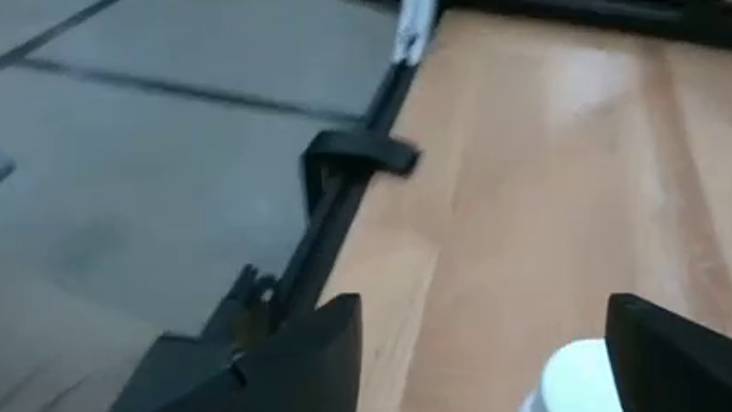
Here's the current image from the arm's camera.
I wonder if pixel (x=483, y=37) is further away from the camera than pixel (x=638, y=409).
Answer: yes
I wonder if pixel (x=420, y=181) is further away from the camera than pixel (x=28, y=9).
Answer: no
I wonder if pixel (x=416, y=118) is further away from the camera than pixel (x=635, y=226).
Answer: yes
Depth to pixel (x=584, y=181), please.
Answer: 12.6 inches
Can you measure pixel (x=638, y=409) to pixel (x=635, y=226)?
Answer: 8.9 inches
